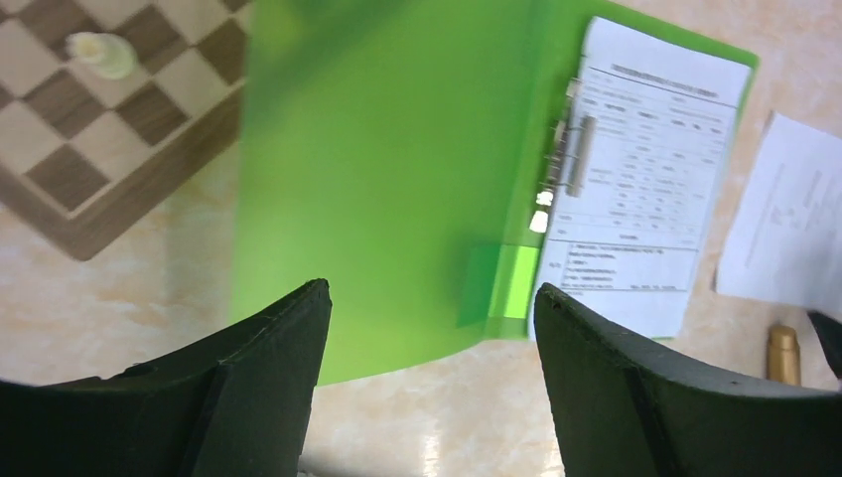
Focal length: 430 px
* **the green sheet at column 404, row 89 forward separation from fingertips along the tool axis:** 22 centimeters
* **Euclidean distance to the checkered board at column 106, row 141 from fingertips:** 23 centimeters
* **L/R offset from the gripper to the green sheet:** 2 centimeters to the left
